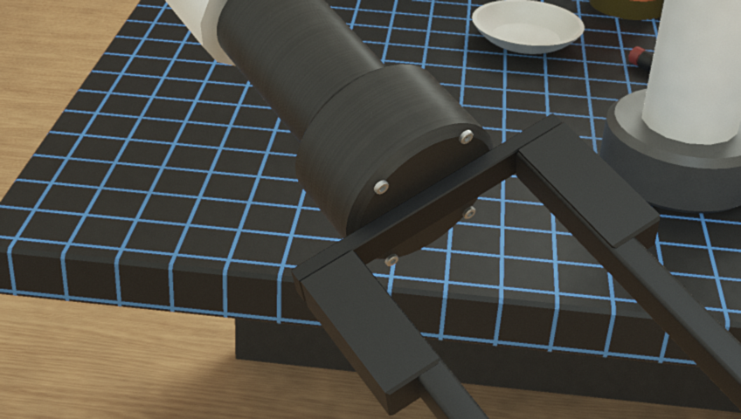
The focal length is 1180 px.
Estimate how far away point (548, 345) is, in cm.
58.3
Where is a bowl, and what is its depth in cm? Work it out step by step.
Location: (527, 25)
Edge pixels: (476, 27), (583, 27)
Size in the image = 583 − 476 = 107 px
Actual size ≈ 7.5 cm
Depth = focal length × actual size ÷ size in the image = 1180 × 7.5 ÷ 107 = 82.7 cm
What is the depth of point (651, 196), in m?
0.644
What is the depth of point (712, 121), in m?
0.633
